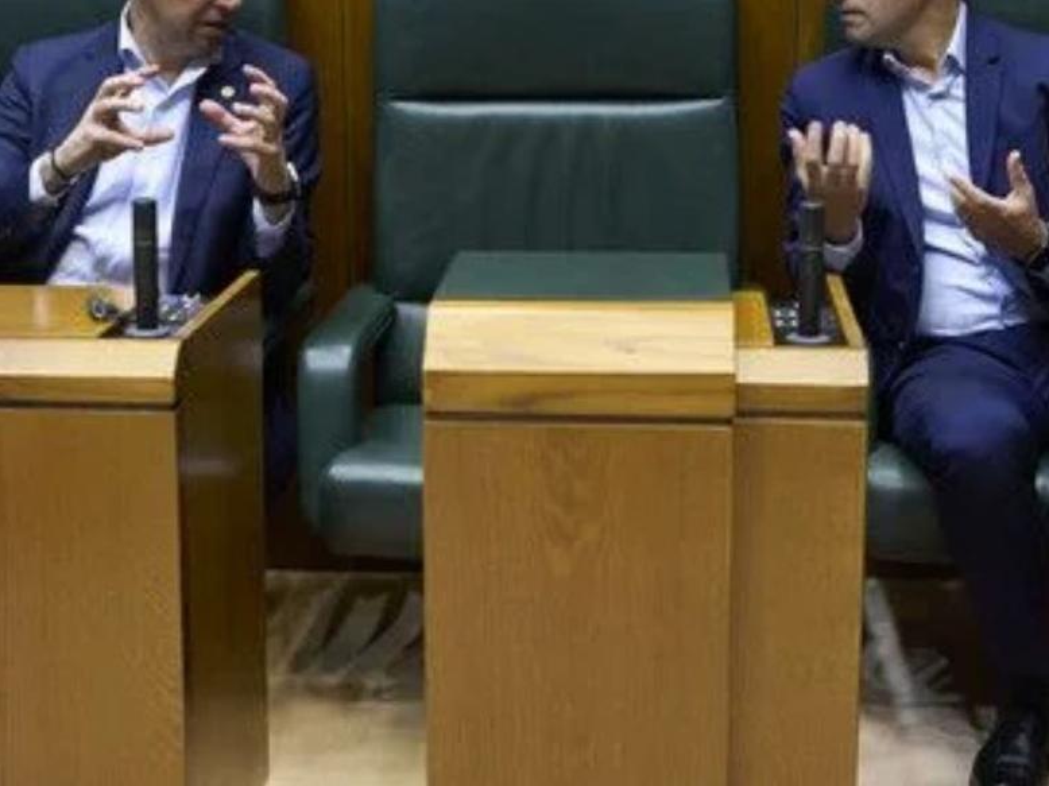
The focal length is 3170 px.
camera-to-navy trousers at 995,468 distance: 4.1 m
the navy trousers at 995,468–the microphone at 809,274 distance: 0.5 m
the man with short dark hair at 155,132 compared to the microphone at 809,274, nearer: the microphone
